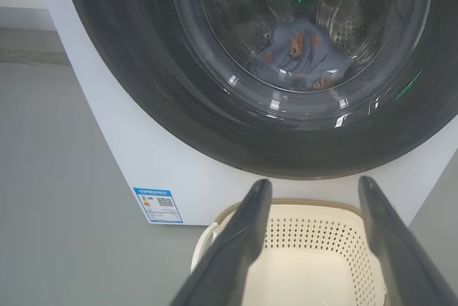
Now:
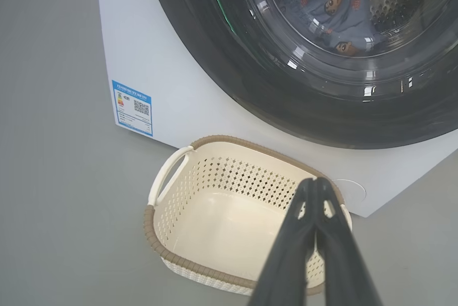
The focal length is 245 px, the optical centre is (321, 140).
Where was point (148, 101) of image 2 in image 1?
[169, 195]
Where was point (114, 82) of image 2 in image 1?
[135, 189]
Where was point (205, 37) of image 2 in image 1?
[193, 127]
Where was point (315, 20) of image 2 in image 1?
[284, 72]
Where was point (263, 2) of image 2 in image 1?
[233, 77]
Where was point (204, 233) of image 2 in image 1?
[255, 299]
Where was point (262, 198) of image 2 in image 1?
[297, 245]
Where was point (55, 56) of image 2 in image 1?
[82, 180]
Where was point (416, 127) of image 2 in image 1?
[412, 133]
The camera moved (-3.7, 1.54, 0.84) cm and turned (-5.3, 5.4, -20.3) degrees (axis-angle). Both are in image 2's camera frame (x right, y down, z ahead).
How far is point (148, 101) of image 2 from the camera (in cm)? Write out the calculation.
Same point in image 1: (169, 195)
Lens distortion: small
With the camera's turn undone = (169, 195) rotated by (5.3, -5.4, 20.3) degrees = (130, 112)
Shift in x = 130 - 148 = -18 px
Pixels from centre = 130 - 321 = -191 px
Depth = (focal length · move right - pixels from centre · move ahead) / shift = (245 · (-3.7) - (-191) · 0.84) / (-18) = (-906.5 - (-160.44)) / (-18) = -746.06 / (-18) = 41.4 cm
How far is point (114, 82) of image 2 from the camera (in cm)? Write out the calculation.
Same point in image 1: (135, 189)
Lens distortion: too large to triangulate
Depth by eye ≈ 39.0 cm
